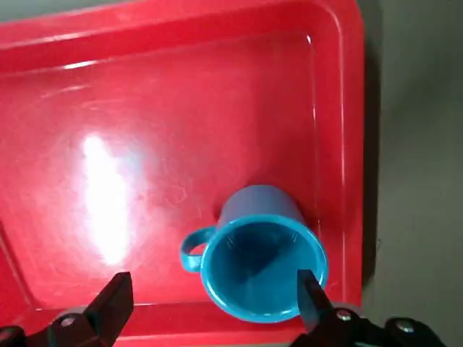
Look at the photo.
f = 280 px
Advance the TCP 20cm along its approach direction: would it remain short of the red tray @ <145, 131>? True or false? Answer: false
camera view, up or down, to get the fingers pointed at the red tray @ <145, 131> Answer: up
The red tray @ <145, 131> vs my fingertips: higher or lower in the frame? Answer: higher
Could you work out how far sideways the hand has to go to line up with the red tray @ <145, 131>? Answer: left 5.9cm
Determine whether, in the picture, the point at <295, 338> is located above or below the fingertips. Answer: below
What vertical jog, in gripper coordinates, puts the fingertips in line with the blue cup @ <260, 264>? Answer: down 2.5cm
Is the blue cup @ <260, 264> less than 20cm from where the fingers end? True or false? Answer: true
